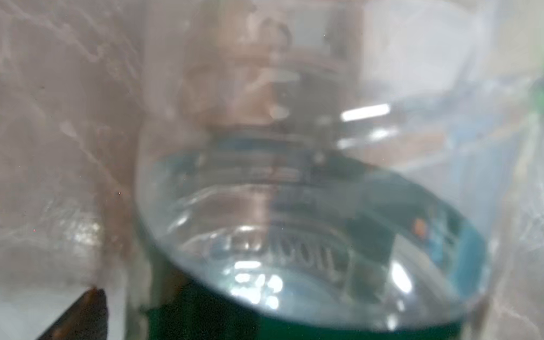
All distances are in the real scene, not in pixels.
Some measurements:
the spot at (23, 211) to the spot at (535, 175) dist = 152 millimetres
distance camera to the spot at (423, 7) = 96 millimetres
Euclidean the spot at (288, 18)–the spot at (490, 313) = 114 millimetres
